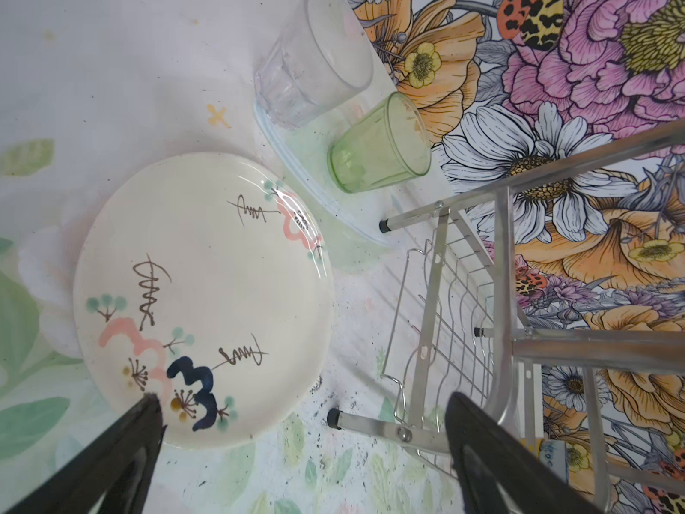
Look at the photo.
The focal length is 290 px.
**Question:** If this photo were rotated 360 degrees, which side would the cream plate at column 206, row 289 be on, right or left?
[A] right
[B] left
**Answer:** [B]

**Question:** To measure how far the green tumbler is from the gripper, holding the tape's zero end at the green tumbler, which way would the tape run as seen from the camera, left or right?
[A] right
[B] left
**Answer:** [B]

